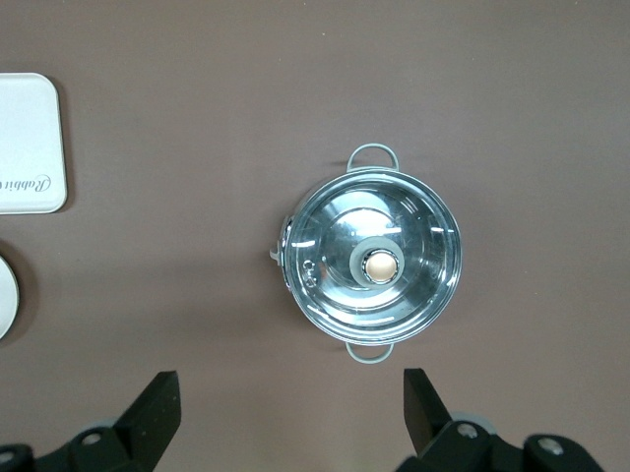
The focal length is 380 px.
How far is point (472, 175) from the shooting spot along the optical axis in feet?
2.077

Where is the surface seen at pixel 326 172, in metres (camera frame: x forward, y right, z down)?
(0.628, 0.014, -0.107)

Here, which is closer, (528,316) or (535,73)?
(535,73)

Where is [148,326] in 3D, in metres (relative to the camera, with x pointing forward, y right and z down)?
(0.650, -0.290, 0.154)

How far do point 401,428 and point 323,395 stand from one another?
15.4 centimetres

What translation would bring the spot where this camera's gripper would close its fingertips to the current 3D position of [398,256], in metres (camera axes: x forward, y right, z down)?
(0.320, 0.113, -0.036)

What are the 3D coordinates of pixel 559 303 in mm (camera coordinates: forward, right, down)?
(661, 423, 115)

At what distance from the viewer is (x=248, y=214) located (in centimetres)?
63.3

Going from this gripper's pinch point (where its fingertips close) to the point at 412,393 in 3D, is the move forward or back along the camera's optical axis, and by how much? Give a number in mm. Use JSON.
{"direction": "back", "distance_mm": 31}

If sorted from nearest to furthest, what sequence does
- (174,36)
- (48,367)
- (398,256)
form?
(398,256)
(174,36)
(48,367)

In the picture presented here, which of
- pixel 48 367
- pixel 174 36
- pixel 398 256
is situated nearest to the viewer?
pixel 398 256

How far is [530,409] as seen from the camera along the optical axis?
0.681 meters

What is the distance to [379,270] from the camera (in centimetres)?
46.8

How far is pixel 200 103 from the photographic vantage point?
612mm

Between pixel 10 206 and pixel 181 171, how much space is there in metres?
0.288

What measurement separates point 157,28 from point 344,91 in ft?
1.026

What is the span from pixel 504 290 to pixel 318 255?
33.7 centimetres

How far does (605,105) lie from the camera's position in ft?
2.047

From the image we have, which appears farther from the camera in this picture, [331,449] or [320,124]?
[331,449]

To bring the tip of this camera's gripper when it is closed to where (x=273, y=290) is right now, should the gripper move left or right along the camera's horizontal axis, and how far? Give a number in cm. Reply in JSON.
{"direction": "left", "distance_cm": 6.4}

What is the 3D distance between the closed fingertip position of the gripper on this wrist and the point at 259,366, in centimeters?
53.2

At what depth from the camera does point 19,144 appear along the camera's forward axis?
24.00 inches

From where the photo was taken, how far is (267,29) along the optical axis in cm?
60.1

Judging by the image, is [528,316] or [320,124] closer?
[320,124]

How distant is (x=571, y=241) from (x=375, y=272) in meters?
0.409

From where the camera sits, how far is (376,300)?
0.587m

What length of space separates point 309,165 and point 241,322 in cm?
28.9
